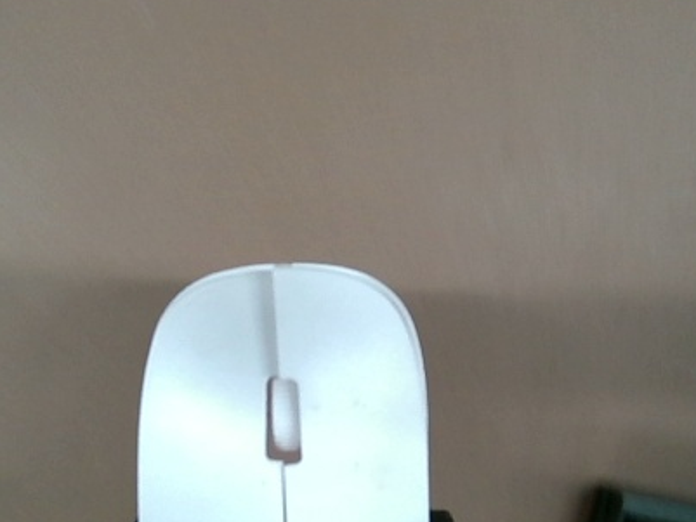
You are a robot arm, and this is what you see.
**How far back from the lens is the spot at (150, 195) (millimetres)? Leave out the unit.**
193

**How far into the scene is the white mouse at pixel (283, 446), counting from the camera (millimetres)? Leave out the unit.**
135

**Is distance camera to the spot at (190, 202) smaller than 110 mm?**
No

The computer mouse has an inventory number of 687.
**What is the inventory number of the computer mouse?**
Inventory number 687

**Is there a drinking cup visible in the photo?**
No, there is no drinking cup visible in the photo.

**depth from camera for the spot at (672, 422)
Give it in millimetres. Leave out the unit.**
203

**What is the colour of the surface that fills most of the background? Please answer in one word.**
Brown

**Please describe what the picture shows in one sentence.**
The picture shows a white computer mouse with a scroll wheel against a plain brown surface, with part of a dark object in the lower right corner.

